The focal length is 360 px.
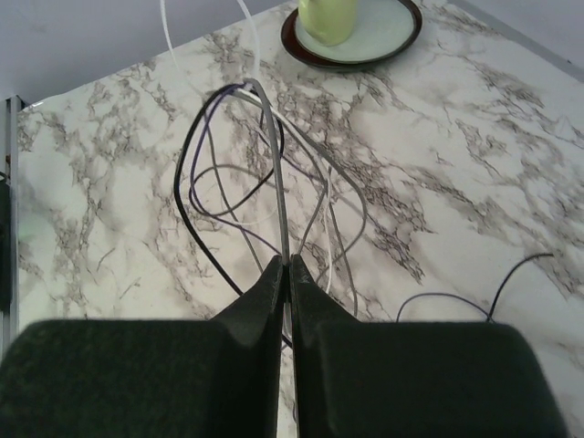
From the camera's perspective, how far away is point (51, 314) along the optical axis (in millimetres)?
374

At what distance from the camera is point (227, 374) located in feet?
0.122

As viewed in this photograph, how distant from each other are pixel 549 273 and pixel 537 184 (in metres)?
0.100

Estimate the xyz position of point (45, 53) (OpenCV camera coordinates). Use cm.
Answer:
(-41.1, -27.6, 58.5)

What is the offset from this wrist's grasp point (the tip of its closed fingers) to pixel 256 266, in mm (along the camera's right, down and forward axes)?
(-32, 29, 218)

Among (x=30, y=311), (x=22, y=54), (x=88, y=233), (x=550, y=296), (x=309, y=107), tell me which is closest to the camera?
(x=550, y=296)

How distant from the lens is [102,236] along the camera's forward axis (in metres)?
0.419

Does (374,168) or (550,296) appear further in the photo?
(374,168)

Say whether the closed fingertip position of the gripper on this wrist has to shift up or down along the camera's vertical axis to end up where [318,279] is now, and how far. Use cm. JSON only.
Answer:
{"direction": "down", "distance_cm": 3.9}

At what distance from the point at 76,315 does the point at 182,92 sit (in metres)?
0.345

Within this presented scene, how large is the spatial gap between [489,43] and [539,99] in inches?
4.91

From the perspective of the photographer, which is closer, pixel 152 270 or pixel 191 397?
pixel 191 397

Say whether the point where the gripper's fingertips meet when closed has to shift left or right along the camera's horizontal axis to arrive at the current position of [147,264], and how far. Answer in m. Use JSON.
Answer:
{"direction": "left", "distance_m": 0.154}

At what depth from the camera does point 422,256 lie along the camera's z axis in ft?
1.134

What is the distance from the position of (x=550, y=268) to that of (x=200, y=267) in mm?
336

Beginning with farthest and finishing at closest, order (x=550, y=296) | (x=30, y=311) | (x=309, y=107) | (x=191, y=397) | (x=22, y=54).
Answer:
(x=22, y=54) > (x=309, y=107) > (x=30, y=311) > (x=550, y=296) > (x=191, y=397)

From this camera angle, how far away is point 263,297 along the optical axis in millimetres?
97

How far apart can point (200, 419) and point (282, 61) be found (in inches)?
22.73

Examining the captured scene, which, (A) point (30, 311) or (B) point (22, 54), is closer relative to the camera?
(A) point (30, 311)

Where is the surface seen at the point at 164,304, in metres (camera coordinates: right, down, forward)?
(-0.130, 0.084, 0.361)

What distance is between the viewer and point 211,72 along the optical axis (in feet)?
1.834

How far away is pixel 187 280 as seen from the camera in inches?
14.61

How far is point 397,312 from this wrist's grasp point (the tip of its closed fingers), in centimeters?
21.0

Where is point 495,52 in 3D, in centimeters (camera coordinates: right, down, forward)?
(27.5, -23.0, 48.4)

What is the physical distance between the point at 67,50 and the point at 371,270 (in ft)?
2.026

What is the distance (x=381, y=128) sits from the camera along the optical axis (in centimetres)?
44.2

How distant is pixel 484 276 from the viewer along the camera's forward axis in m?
0.326
